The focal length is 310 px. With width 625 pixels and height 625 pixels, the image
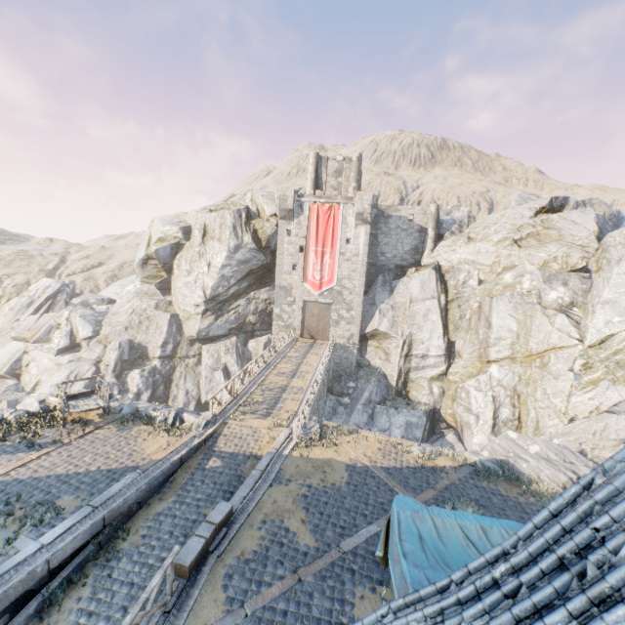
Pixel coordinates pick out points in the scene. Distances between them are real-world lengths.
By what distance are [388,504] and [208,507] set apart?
20.0 ft

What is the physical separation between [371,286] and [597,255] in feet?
59.2

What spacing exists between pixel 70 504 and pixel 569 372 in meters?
24.6

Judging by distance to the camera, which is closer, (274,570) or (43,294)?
(274,570)

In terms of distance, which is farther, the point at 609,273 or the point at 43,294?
the point at 43,294

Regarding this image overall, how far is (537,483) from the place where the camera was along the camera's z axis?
11.9m

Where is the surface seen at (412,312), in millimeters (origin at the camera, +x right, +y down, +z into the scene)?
(9584, 47, 29922)

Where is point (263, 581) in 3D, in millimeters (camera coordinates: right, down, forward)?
(-1203, 6561, 7621)

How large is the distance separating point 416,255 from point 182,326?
2668 centimetres

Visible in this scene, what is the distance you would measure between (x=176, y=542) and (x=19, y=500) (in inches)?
192

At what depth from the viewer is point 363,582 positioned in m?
7.80

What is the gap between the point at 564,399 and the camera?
18391 mm

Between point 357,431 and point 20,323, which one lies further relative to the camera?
point 20,323

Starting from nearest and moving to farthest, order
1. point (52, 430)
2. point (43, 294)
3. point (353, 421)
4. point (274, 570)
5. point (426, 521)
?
1. point (426, 521)
2. point (274, 570)
3. point (52, 430)
4. point (353, 421)
5. point (43, 294)

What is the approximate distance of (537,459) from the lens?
42.4ft

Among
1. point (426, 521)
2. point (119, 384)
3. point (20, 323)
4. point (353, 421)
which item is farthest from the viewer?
point (20, 323)

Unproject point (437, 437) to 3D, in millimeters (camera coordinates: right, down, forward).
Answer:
(9693, 9769, 24328)

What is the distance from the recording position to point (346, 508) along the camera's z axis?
33.3ft

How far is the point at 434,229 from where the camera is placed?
31.4m

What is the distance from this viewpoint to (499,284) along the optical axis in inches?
1015

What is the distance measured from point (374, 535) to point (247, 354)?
26103 mm

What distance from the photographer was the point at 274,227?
1313 inches

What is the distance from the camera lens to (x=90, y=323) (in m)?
34.7
